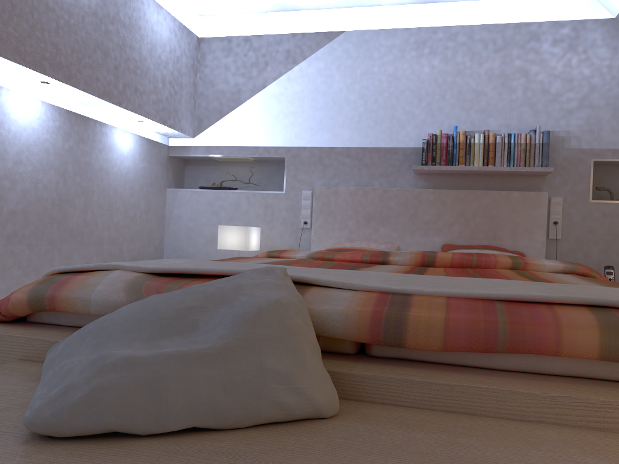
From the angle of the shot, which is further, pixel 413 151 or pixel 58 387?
pixel 413 151

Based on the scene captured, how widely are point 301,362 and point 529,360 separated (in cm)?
47

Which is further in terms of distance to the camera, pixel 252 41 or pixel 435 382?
pixel 252 41

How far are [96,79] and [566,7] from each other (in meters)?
3.18

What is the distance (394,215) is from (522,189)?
914mm

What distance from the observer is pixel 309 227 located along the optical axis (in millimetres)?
4145

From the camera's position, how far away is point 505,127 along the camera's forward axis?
3.83 metres

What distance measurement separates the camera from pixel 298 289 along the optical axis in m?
1.24

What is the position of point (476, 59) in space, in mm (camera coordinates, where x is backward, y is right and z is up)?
(-3887, 1207, 1251)

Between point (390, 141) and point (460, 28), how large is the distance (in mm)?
954

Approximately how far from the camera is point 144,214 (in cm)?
415

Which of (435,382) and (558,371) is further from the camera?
(558,371)

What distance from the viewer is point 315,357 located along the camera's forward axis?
950mm

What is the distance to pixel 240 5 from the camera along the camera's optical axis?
13.7ft

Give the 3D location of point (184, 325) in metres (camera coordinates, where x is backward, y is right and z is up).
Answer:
(-0.94, -0.22, -0.17)

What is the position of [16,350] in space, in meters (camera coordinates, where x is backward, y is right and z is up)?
(-1.19, -0.65, -0.26)

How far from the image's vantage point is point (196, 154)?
14.5 feet

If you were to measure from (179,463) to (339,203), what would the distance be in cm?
337

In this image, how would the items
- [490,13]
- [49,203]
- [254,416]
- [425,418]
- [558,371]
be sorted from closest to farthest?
1. [254,416]
2. [425,418]
3. [558,371]
4. [49,203]
5. [490,13]

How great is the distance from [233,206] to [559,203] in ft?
7.95

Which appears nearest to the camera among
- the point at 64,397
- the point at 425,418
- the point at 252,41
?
the point at 64,397

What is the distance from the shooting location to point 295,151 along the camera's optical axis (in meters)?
4.20

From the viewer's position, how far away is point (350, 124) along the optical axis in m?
4.10
